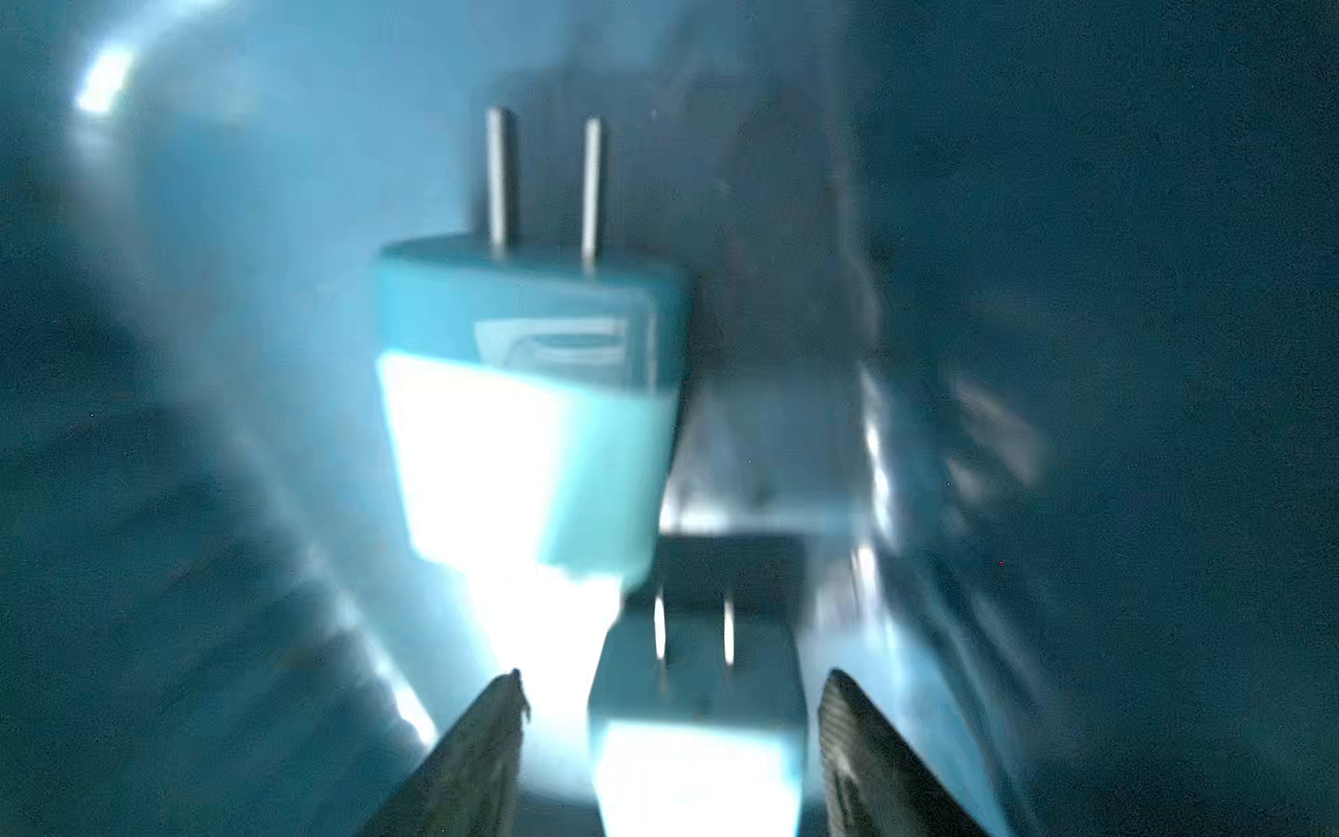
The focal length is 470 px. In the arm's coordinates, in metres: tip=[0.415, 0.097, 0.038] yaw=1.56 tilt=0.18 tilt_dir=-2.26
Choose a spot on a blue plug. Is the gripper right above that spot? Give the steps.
Blue plug: pixel (695, 723)
Going straight down, the gripper lands at: (665, 692)
Error right in the image ≈ 0.006 m
Error up in the image ≈ 0.003 m
Image right, in the arm's axes = (cos(yaw), sin(yaw)) = (cos(1.56), sin(1.56)) = (0.011, 1.000)
Image up, in the arm's axes = (-sin(yaw), cos(yaw)) = (-1.000, 0.011)
Move = error right × image right + error up × image up = 0.006 × (0.011, 1.000) + 0.003 × (-1.000, 0.011) = (-0.003, 0.006) m
Goal = tip + move = (0.415, 0.097) + (-0.003, 0.006) = (0.412, 0.103) m
Distance to move = √((-0.003)² + 0.006²) = 0.007 m
Lined up (within 0.02 m)? 0.007 < 0.02, so yes
